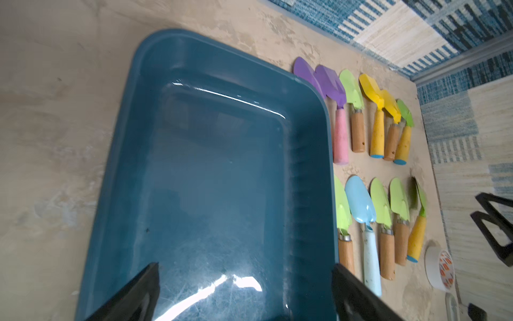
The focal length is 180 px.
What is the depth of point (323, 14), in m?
0.418
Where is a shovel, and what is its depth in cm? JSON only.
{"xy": [353, 92], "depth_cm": 40.1}
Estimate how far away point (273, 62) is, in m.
0.316
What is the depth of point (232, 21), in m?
0.292
